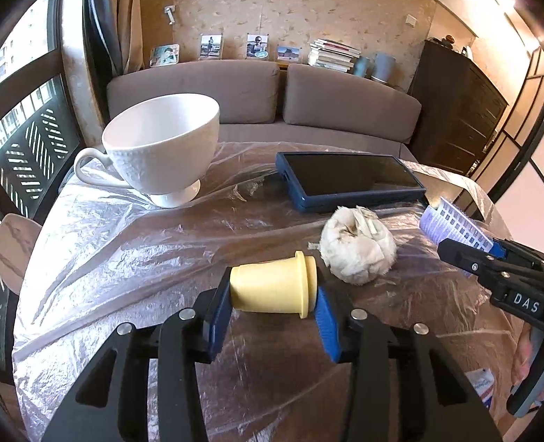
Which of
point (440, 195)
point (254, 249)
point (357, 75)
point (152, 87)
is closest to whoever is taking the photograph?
point (254, 249)

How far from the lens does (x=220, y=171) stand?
18.4 cm

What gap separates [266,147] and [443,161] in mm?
1681

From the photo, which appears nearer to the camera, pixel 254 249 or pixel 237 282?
pixel 237 282

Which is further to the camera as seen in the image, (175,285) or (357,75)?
(357,75)

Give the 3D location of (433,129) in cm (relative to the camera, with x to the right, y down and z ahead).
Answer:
(110.2, -63.4, 106.0)

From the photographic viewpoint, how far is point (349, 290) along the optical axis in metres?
0.130

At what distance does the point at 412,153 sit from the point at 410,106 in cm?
39.0

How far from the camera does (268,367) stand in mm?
97

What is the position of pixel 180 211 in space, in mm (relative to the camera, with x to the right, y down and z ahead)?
(-69, -8, 152)

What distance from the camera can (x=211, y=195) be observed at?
0.542ft

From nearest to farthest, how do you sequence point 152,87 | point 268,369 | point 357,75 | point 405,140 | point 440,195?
point 268,369 < point 440,195 < point 152,87 < point 357,75 < point 405,140

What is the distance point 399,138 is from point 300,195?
56.10 inches

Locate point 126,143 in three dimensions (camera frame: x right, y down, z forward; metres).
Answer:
(-0.105, -0.057, 0.122)

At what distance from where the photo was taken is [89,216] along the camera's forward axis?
0.139 metres

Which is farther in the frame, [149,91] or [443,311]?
[149,91]

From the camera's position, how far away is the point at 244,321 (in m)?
0.111

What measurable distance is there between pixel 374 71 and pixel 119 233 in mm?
1572

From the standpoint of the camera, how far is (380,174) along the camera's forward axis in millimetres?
190

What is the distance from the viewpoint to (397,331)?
0.066 m

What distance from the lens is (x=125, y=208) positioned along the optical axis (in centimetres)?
14.9

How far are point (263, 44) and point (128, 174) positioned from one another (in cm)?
125.9

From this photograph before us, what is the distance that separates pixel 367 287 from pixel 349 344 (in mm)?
80
